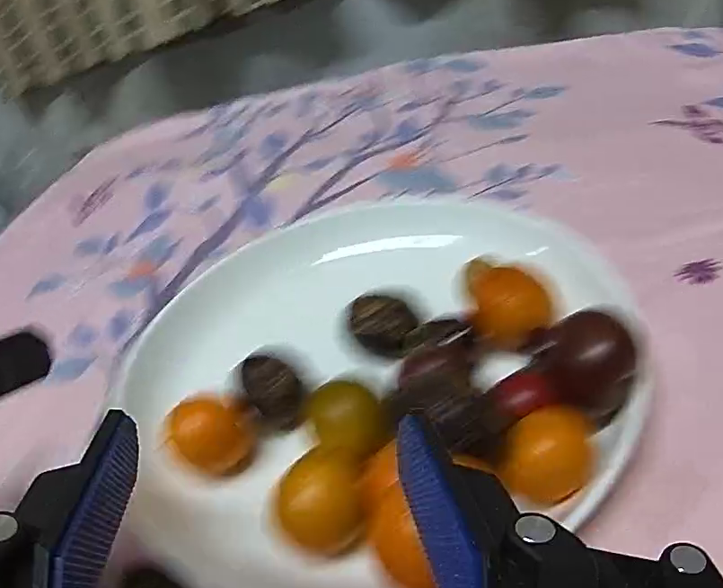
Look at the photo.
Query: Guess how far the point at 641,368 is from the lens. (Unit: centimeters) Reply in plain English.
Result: The point at 641,368 has a depth from the camera of 20.7 centimeters.
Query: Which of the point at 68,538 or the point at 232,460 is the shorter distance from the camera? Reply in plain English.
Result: Between the point at 68,538 and the point at 232,460, the one that comes first in depth is the point at 68,538.
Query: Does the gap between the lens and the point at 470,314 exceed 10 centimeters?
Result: yes
